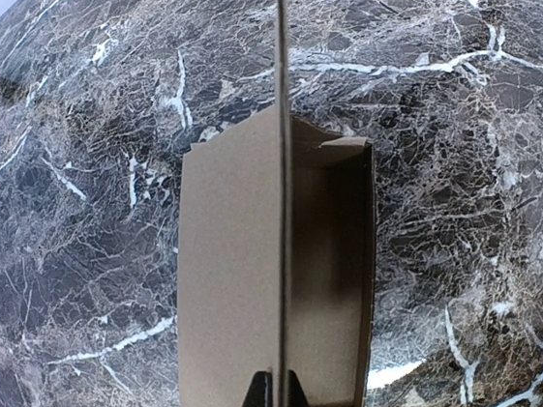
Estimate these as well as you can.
1. Say the depth of the surface at (5, 293).
a: 276 mm
b: 407 mm
a
2. For the log: distance between the surface at (327, 283) and the surface at (5, 293)?
a: 196 mm
b: 344 mm
c: 112 mm
d: 603 mm
b
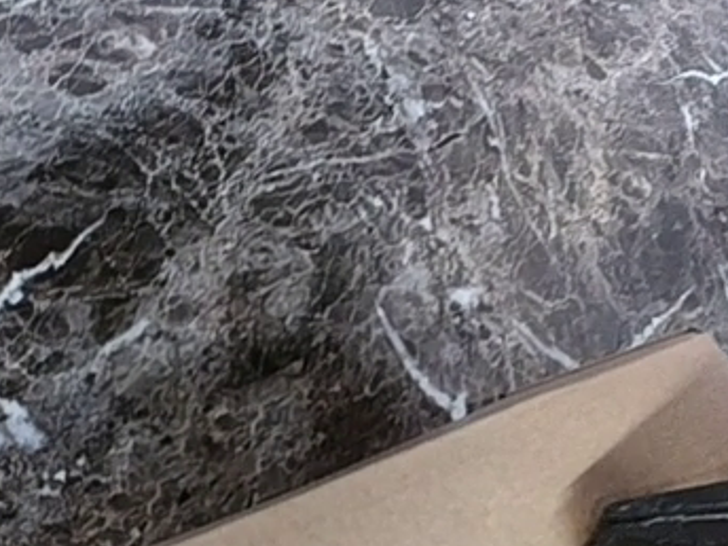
3. Say the depth of the surface at (405, 388).
a: 120 mm
b: 245 mm
b
4. For the log: distance between the surface at (707, 307) and the surface at (682, 508)?
a: 243 mm
b: 126 mm
a
